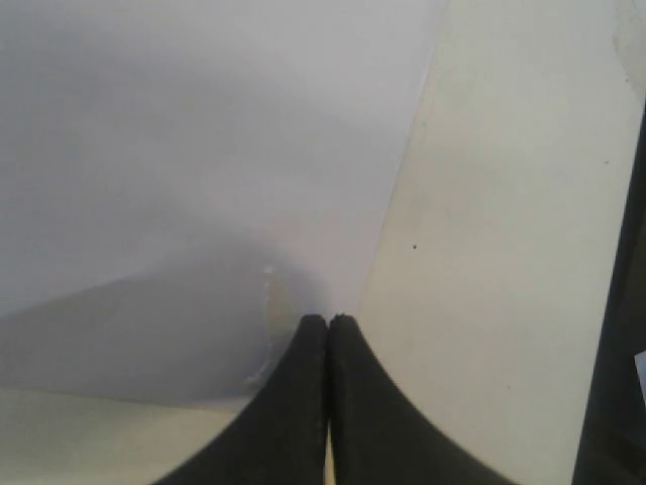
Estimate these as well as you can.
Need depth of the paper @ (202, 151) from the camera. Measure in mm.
110 mm.

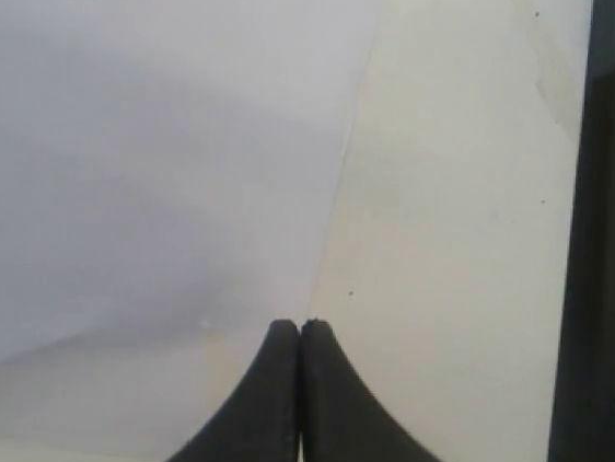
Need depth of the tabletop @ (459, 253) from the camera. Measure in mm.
178 mm.

